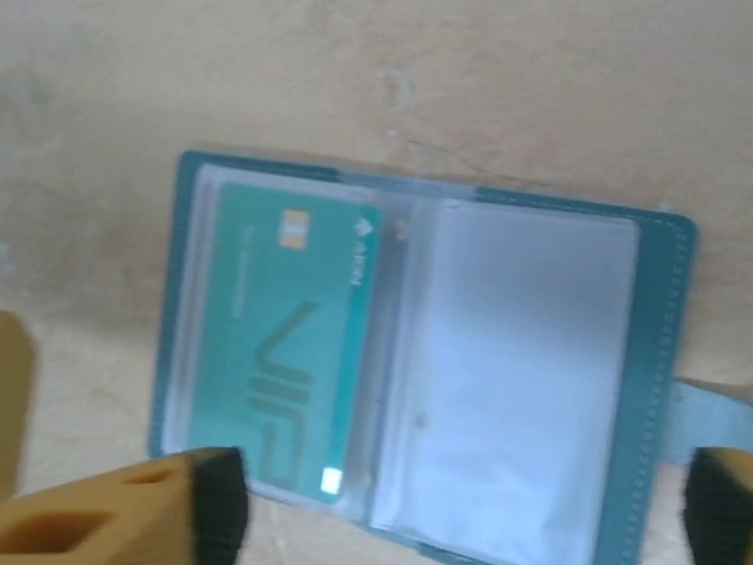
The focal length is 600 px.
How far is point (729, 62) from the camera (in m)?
0.15
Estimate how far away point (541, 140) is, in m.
0.17
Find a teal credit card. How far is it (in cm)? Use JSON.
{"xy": [291, 258], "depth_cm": 17.3}
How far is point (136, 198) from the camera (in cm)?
20.7
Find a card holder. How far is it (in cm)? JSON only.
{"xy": [435, 362], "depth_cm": 16.4}
